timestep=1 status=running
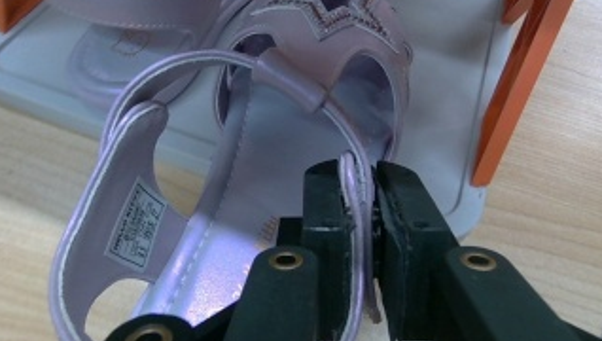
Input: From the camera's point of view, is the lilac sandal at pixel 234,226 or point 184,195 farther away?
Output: point 184,195
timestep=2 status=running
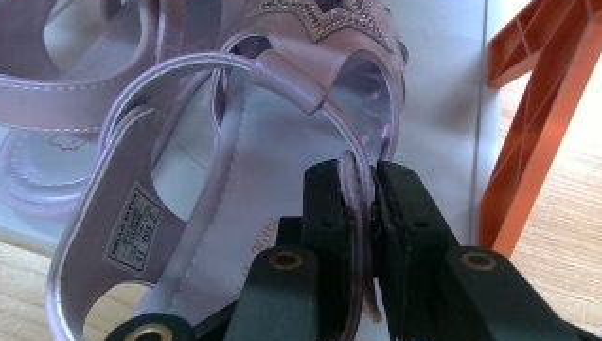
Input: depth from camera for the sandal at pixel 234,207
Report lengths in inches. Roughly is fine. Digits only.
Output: 5
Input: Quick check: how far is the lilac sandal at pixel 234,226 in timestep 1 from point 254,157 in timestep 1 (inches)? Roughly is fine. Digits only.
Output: 1
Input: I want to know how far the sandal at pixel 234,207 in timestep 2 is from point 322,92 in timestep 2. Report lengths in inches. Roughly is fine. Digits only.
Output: 2
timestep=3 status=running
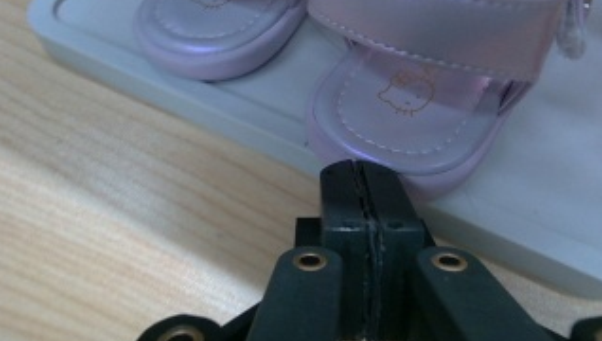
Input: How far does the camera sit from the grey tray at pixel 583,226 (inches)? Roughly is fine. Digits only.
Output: 4
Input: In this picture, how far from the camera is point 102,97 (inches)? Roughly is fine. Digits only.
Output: 6
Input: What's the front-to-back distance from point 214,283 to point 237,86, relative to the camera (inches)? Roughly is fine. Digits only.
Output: 1
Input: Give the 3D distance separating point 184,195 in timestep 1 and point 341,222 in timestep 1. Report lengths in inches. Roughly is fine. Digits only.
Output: 4
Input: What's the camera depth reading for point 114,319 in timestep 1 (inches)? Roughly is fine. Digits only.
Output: 6
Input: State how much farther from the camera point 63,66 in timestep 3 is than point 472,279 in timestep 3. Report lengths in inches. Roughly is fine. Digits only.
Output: 4
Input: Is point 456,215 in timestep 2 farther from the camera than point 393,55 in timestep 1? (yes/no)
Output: yes
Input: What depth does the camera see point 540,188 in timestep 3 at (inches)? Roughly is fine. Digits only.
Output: 5
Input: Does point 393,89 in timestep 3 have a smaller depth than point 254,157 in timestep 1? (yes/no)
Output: yes
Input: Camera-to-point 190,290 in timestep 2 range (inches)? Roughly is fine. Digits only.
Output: 5
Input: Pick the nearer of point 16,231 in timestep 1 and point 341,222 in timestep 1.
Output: point 341,222 in timestep 1
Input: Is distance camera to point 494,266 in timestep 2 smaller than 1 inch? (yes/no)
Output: no
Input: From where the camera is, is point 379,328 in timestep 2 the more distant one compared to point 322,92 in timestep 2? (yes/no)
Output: yes
